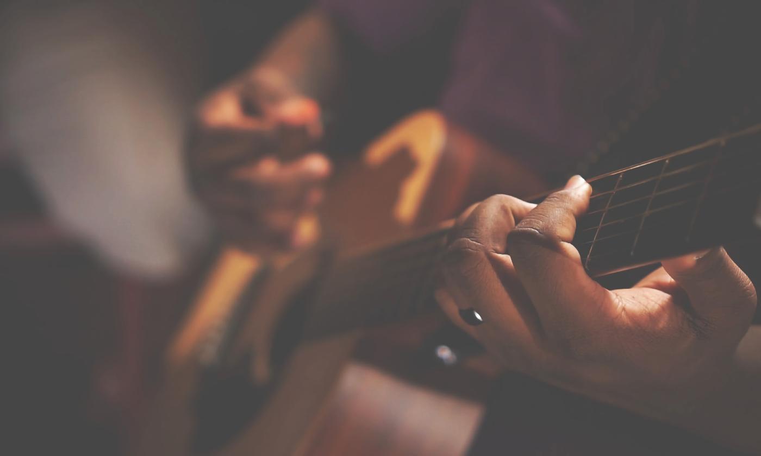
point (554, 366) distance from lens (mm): 321
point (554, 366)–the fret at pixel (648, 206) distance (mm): 88
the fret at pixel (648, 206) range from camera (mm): 300
